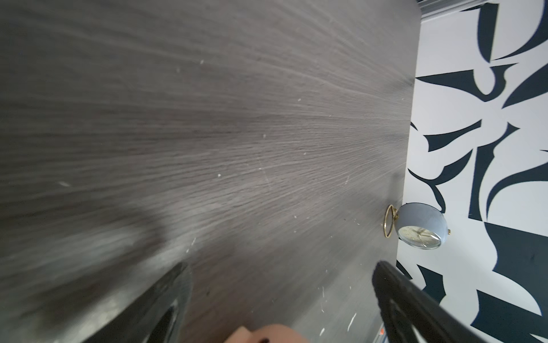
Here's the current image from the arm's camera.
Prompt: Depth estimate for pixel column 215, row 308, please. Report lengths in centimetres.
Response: That's 13.2 centimetres.

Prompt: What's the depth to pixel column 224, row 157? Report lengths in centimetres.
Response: It's about 12.5 centimetres away.

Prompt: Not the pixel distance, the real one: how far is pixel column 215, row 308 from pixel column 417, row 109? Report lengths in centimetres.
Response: Approximately 62.7 centimetres.

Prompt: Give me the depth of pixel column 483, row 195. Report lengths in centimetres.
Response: Maybe 46.0 centimetres.

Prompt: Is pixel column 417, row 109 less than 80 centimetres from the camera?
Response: Yes.

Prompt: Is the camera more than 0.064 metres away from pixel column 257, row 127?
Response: Yes.

